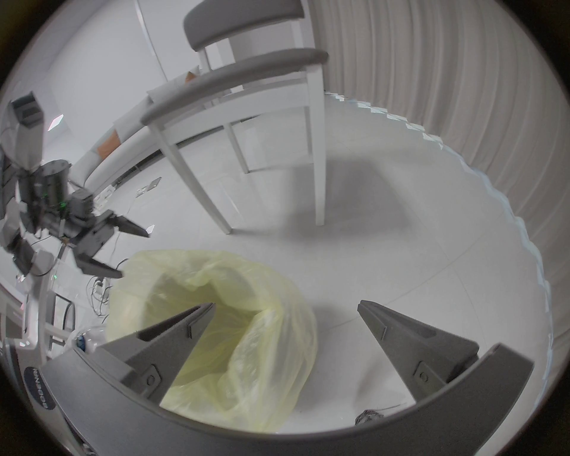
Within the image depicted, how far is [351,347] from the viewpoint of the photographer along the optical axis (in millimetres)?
283

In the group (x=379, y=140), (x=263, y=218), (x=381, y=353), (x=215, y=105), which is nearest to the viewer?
(x=215, y=105)

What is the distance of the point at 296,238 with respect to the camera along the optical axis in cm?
48.1

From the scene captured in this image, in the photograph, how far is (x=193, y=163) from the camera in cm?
103.2

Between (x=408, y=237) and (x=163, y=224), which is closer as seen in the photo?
(x=408, y=237)

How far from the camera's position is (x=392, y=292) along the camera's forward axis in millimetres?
328

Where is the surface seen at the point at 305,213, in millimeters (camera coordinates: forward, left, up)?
(532, -74, 52)

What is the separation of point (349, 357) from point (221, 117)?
56.4 centimetres

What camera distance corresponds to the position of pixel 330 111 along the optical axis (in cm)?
118.5

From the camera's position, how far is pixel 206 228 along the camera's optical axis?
0.59 metres

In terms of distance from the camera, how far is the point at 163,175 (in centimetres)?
108.2

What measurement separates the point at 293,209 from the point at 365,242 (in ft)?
0.88

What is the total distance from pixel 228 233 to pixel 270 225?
0.532ft

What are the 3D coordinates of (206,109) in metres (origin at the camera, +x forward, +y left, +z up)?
(0.210, 0.136, 0.208)

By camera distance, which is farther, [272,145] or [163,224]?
[272,145]

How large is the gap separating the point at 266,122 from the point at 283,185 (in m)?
1.00

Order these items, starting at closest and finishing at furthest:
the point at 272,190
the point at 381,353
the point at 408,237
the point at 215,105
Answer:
1. the point at 215,105
2. the point at 381,353
3. the point at 408,237
4. the point at 272,190

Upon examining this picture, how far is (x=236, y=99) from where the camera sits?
0.667ft

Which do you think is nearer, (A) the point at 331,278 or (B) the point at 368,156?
(A) the point at 331,278

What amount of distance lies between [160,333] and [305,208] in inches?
20.83

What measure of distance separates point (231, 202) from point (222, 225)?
6.82 inches

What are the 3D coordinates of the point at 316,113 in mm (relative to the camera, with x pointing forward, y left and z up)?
(229, -56, 202)

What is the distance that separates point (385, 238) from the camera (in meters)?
0.42
